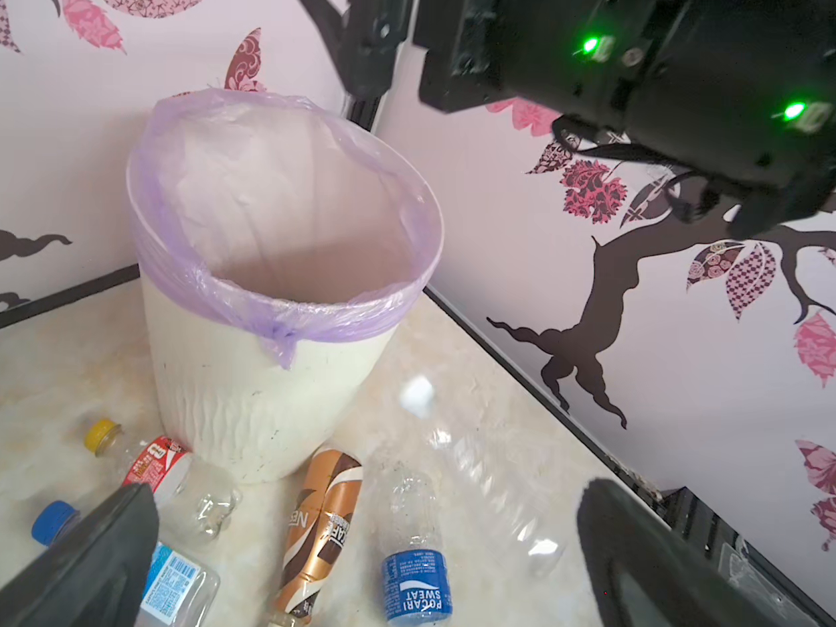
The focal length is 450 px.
The yellow cap at (104, 427) is located 44 centimetres from the end effector's fingertips.
